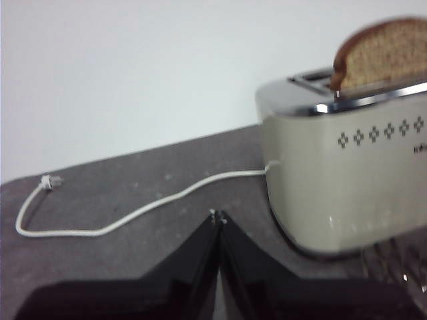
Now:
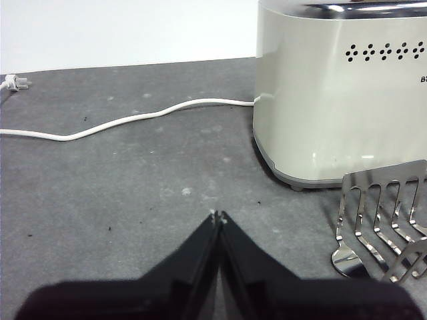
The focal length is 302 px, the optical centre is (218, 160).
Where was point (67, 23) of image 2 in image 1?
[91, 121]
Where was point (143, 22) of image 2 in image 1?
[158, 110]
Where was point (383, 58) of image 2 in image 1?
[373, 139]
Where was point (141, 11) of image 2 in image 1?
[155, 102]
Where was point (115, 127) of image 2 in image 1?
[143, 214]
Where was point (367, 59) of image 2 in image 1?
[358, 142]
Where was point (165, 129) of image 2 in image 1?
[188, 209]
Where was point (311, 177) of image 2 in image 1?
[332, 247]
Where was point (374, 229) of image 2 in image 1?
hidden
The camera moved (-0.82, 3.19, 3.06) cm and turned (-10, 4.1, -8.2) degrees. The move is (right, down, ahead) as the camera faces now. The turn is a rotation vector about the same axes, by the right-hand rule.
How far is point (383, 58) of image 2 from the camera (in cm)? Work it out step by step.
Match in image 1: (373, 139)
Lens distortion: small
With the camera's turn undone = (373, 139) rotated by (10, -4.1, 8.2) degrees = (355, 107)
Shift in y = 107 − 58 = 49 px
Pixels from centre = 107 − 160 = -53 px
Depth = (focal length × move down − pixels from centre × move ahead) / shift = (302 × 3.19 − (-53) × 3.06) / 49 = (963.38 − (-162.18)) / 49 = 1125.56 / 49 = 23.0 cm
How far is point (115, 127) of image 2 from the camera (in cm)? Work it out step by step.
Match in image 1: (143, 214)
Lens distortion: small
With the camera's turn undone = (143, 214) rotated by (10, -4.1, 8.2) degrees = (117, 149)
Shift in y = 149 − 127 = 22 px
Pixels from centre = 149 − 160 = -11 px
Depth = (focal length × move down − pixels from centre × move ahead) / shift = (302 × 3.19 − (-11) × 3.06) / 22 = (963.38 − (-33.66)) / 22 = 997.04 / 22 = 45.3 cm
